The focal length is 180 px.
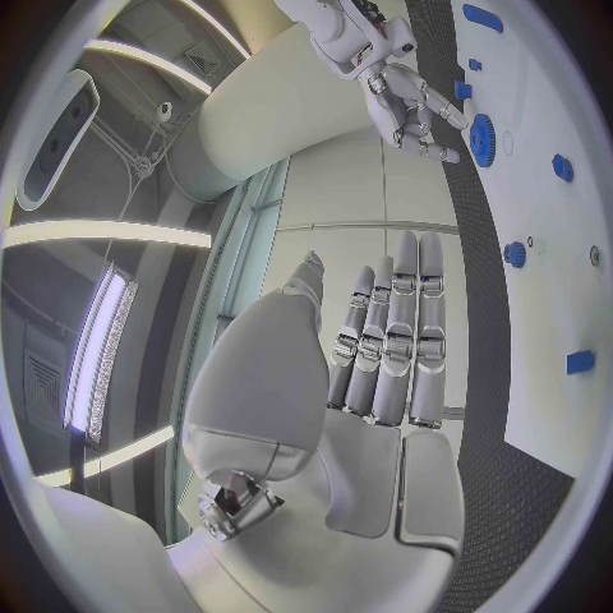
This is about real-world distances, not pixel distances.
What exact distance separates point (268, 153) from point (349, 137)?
29.12 inches

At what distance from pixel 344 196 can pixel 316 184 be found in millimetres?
285

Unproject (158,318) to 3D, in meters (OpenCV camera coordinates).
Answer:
(-1.402, 0.065, 1.264)

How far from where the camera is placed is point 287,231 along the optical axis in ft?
4.301

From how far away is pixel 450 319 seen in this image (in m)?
0.748

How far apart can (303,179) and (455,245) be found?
124.7cm

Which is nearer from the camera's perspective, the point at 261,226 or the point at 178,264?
the point at 178,264

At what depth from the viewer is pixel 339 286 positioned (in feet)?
3.445

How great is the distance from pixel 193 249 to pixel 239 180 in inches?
28.60

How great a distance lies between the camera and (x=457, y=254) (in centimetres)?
78.7

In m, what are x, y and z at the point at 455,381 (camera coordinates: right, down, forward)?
(0.744, 0.291, 0.672)

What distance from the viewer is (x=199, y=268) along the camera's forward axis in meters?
1.471

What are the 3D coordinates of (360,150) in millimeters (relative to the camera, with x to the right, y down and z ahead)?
(430, -1074, 1187)

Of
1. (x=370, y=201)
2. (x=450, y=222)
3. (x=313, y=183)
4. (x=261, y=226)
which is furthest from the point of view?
(x=261, y=226)

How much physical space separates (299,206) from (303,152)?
0.577 meters

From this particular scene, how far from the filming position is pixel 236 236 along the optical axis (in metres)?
1.777

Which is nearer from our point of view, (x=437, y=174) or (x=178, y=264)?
(x=437, y=174)

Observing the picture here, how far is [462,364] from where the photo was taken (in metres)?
0.671

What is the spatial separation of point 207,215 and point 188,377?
138.7 cm

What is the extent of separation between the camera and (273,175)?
6.301 feet

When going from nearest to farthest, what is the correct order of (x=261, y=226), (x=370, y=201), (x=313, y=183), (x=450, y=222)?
(x=450, y=222)
(x=370, y=201)
(x=313, y=183)
(x=261, y=226)

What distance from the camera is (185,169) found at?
1112 millimetres

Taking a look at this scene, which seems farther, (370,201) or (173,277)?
(173,277)
